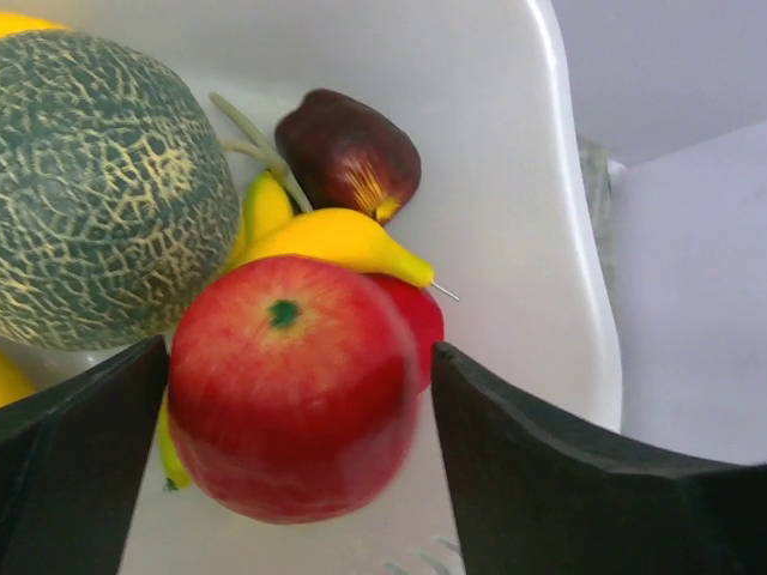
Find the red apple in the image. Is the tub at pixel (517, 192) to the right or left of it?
right
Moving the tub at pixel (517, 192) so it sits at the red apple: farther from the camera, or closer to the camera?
closer
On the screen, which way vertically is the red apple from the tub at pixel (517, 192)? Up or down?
down
